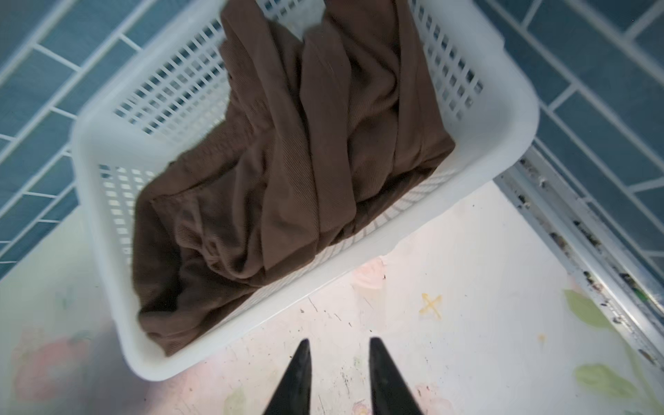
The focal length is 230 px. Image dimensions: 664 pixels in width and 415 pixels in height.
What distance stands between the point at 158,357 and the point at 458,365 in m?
0.26

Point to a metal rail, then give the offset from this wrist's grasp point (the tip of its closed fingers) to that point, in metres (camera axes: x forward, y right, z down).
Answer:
[575, 230], offset (0.159, 0.259, -0.037)

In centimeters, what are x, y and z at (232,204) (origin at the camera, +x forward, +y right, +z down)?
(20.9, -9.4, -1.0)

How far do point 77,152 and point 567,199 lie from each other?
1.743 ft

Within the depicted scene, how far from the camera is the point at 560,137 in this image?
233 mm

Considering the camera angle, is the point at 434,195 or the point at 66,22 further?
the point at 66,22

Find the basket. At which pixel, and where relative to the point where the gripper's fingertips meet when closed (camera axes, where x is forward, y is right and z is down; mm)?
(107, 215), offset (146, -236, -51)

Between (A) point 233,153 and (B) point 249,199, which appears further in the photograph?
(A) point 233,153

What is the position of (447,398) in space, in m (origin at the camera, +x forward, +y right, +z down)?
(0.225, 0.106, 0.164)

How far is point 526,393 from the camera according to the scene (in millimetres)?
211

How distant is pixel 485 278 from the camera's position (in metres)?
0.23

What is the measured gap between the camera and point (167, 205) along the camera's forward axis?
243mm

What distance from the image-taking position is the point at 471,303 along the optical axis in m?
0.23

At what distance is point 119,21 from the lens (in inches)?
10.39

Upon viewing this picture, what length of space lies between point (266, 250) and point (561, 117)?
0.29m

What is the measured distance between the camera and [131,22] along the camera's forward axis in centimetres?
27.0

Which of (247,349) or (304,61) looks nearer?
(304,61)

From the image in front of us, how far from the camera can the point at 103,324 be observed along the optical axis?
33.9 cm

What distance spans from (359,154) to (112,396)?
0.45 m
